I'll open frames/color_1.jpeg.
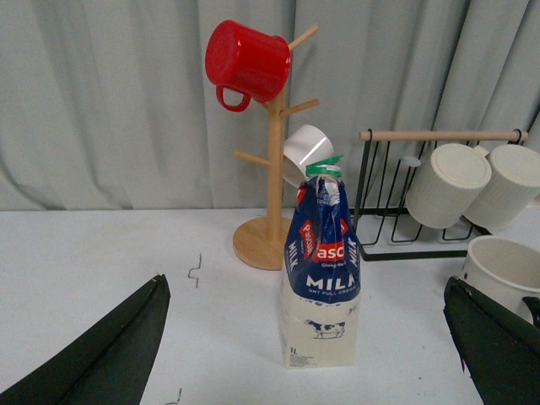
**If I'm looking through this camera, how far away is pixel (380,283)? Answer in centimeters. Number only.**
45.7

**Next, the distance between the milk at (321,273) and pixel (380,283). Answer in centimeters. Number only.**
22.6

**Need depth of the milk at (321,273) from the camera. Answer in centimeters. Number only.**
26.7

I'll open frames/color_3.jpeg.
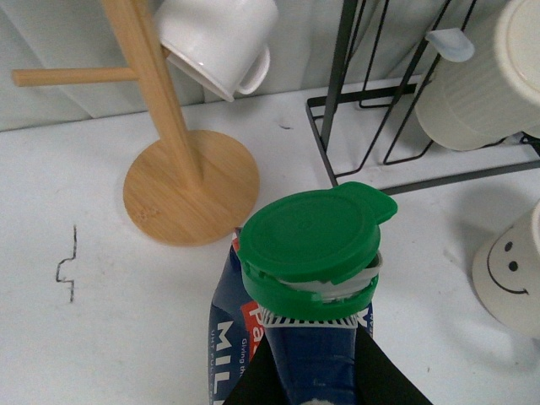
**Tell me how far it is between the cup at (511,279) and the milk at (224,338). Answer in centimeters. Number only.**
21.2

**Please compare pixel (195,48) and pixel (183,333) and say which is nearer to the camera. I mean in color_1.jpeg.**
pixel (183,333)

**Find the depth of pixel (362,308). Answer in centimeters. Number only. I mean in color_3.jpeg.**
6.8

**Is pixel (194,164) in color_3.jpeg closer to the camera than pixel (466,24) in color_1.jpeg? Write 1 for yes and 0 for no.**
1

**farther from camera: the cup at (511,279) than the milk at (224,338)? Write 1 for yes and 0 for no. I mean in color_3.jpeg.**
1

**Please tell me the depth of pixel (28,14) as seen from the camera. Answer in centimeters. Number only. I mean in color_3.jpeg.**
23.0

